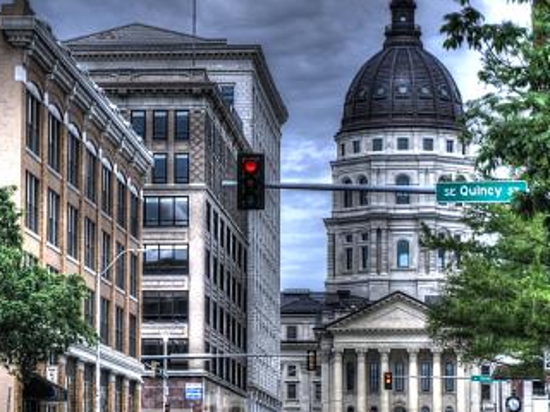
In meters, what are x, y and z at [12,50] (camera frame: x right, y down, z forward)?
(-10.84, -6.43, 66.95)

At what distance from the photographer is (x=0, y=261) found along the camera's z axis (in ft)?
176

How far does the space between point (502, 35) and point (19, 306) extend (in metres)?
36.2

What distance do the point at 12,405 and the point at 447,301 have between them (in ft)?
67.7

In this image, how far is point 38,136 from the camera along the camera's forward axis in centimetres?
7109

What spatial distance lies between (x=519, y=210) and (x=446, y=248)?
2679cm

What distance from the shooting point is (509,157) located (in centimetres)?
1946

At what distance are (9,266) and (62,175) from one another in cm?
2264

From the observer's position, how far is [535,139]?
17839 millimetres

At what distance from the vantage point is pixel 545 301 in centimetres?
4236

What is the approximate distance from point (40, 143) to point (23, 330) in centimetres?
1795

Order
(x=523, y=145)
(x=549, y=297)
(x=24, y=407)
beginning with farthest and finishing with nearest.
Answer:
(x=24, y=407)
(x=549, y=297)
(x=523, y=145)

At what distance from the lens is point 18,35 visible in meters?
66.6

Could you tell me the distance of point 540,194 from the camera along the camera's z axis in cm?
1696

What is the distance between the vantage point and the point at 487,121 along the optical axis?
26.8m

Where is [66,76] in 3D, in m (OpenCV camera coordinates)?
(-9.66, -6.00, 75.00)

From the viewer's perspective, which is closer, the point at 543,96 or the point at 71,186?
the point at 543,96

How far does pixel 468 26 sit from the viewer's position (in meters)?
20.2

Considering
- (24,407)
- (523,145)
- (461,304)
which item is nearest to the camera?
(523,145)

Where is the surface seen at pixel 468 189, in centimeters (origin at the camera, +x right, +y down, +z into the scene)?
(355, -30, 3008)

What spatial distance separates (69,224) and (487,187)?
51506mm

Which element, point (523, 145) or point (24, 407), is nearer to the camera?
point (523, 145)

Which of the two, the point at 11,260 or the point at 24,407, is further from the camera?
the point at 24,407
